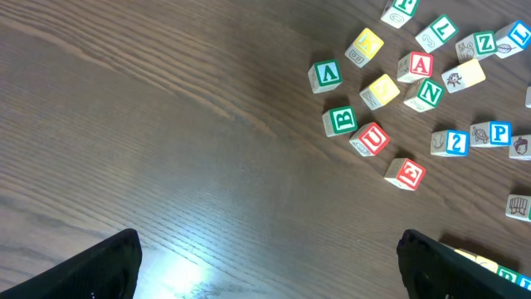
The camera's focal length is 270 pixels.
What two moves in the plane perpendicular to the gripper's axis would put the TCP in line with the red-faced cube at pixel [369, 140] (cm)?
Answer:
right: 12 centimetres, down: 6 centimetres
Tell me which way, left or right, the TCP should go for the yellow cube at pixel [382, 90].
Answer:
right
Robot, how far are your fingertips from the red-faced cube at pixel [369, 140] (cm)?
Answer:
26 centimetres
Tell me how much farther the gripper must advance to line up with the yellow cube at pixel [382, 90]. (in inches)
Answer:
10 inches
